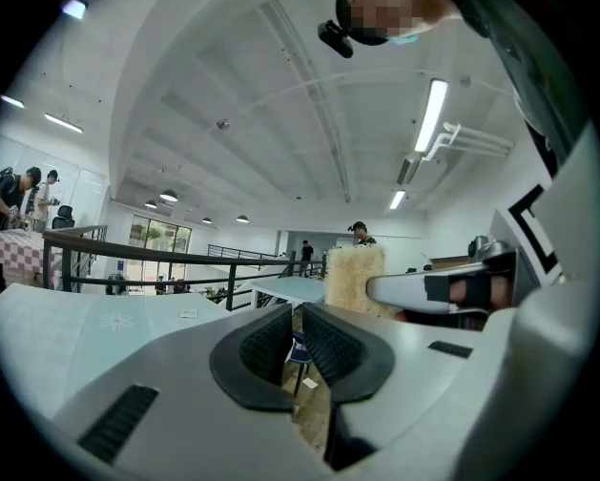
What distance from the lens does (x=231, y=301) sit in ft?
4.608

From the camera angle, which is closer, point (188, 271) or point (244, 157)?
point (244, 157)

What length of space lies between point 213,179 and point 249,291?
15.712 ft

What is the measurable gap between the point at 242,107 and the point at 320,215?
14.737 ft

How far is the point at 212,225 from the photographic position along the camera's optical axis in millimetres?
6311

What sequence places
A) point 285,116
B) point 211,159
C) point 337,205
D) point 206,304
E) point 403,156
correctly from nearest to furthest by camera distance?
point 206,304 < point 285,116 < point 403,156 < point 211,159 < point 337,205

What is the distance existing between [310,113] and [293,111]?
318 millimetres

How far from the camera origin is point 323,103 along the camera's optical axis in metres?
1.623

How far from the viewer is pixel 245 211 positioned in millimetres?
6687

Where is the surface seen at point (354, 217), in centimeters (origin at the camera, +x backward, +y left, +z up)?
(-532.7, -210.5, 89.8)

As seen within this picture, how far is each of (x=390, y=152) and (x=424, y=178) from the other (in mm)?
1283

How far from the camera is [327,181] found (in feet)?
14.813

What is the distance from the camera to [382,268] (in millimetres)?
144

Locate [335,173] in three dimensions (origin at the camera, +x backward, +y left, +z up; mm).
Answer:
(-3889, -1038, 1960)

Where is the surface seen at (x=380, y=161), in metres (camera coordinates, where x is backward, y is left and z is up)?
(-2.950, -1.950, 1.888)

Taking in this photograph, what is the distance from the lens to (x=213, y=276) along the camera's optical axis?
5.732 meters

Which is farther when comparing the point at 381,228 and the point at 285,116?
the point at 381,228

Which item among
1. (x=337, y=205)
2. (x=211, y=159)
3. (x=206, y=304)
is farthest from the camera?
(x=337, y=205)

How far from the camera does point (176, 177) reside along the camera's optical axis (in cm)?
399.1

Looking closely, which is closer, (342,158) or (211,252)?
(342,158)

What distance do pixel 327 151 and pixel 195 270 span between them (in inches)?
270.57

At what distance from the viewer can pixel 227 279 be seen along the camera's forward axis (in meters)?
1.404

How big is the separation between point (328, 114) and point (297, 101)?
614 mm
